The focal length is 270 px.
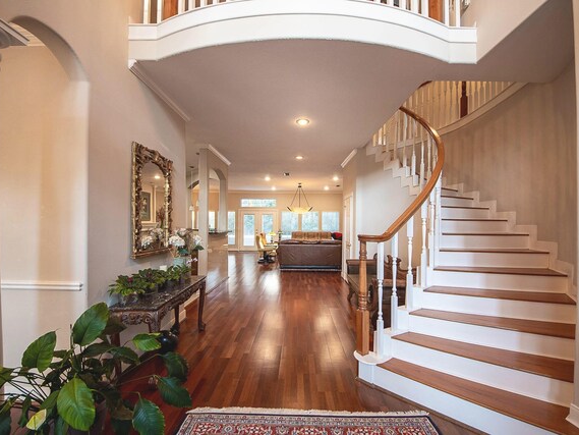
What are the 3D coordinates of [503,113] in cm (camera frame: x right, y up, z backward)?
(270, 131, -328)

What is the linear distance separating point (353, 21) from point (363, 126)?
192cm

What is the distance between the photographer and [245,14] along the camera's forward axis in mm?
2075

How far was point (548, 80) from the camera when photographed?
8.60 ft

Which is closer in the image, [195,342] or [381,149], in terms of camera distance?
[195,342]

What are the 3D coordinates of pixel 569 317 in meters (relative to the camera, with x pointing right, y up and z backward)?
(2.12, -0.75, -1.94)

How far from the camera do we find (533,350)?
180 centimetres

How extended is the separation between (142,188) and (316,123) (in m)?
2.34

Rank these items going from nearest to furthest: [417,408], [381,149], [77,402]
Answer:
[77,402] < [417,408] < [381,149]

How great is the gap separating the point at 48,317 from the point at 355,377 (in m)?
2.33

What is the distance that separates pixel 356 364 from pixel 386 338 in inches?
13.7

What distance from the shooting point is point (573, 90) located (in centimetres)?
234

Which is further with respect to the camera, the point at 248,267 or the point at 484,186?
the point at 248,267

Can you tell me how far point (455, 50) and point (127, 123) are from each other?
2.91m

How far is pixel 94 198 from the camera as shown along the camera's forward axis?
2047 millimetres

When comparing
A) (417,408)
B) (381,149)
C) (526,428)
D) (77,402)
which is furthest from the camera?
(381,149)

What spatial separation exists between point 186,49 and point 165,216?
159 cm

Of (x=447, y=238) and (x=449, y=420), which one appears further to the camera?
(x=447, y=238)

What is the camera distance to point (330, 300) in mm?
4453

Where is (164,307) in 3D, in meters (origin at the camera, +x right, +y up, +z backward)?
(-0.99, -0.71, -2.20)

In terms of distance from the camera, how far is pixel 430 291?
7.64 ft

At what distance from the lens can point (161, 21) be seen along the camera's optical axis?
2396mm

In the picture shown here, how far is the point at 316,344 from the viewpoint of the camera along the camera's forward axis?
280 cm
